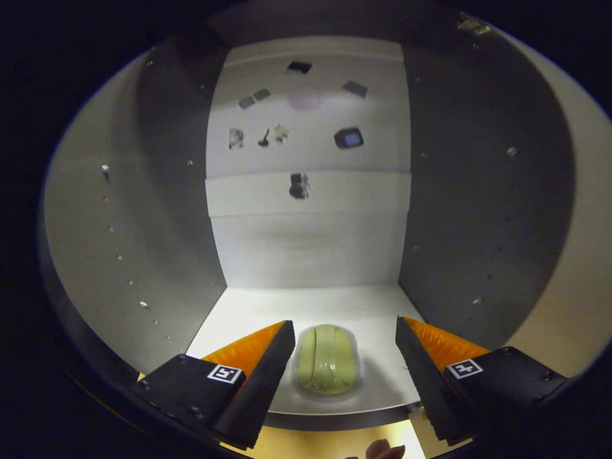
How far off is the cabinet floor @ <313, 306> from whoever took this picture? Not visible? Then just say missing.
314 mm
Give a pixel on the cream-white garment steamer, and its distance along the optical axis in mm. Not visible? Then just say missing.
missing
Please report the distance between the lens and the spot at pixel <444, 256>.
210 mm
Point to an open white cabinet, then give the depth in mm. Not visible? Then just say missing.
<308, 249>, 347 mm
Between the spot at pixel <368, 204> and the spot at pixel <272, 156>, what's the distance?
174 mm
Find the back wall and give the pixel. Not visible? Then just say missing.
<308, 127>
